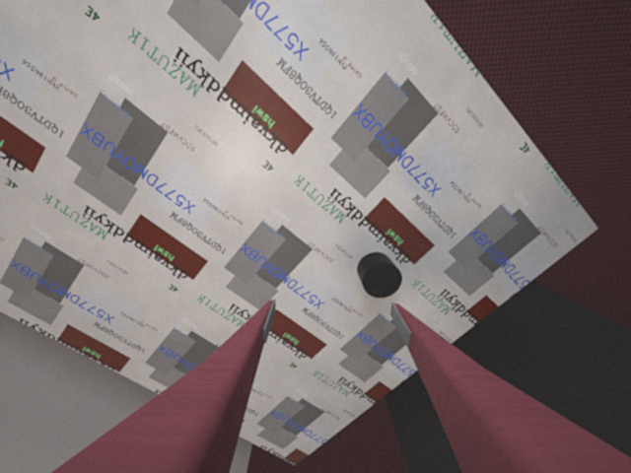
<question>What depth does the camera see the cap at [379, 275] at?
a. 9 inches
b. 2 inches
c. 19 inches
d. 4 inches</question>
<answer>a. 9 inches</answer>
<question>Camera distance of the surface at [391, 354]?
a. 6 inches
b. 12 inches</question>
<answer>b. 12 inches</answer>
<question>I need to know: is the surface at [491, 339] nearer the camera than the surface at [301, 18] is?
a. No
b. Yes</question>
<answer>a. No</answer>
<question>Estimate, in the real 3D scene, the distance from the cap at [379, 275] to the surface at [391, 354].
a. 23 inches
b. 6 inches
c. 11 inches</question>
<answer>b. 6 inches</answer>
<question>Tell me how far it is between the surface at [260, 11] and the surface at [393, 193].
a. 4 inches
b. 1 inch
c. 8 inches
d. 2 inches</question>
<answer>c. 8 inches</answer>
